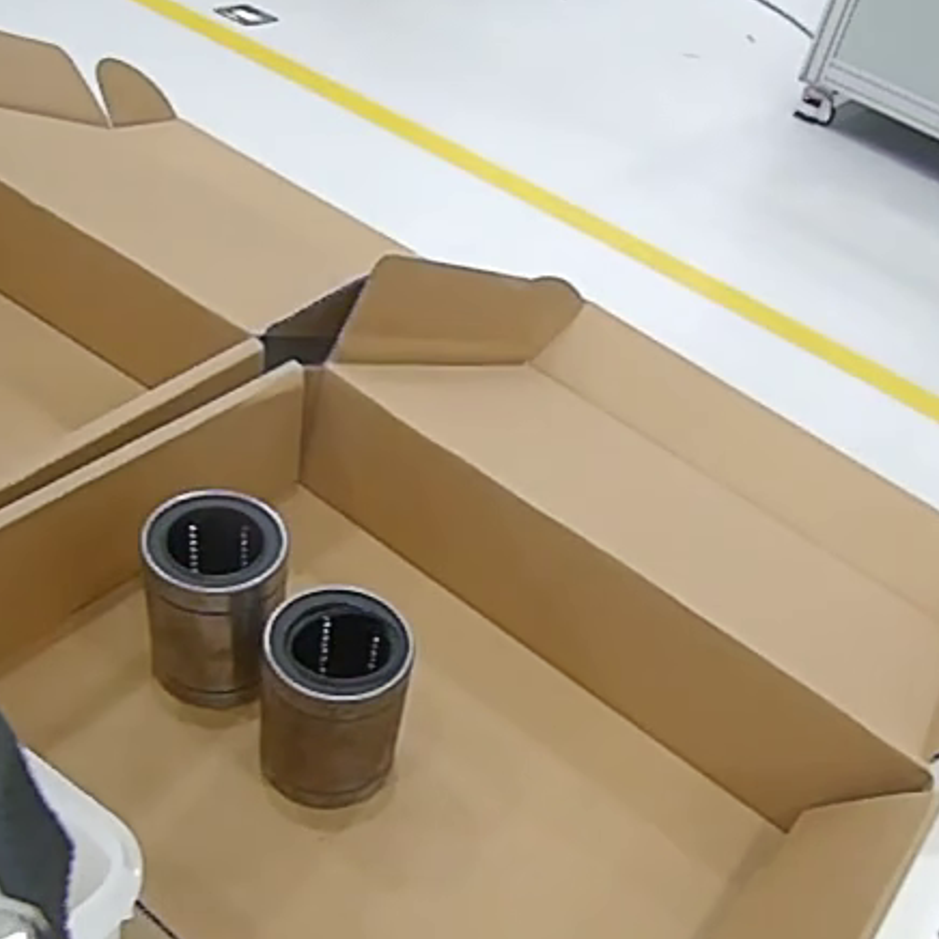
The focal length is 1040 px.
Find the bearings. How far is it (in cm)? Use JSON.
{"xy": [212, 595], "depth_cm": 36.6}
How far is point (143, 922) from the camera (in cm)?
32.1
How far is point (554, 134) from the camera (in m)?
2.447
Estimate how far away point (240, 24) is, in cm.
241.5
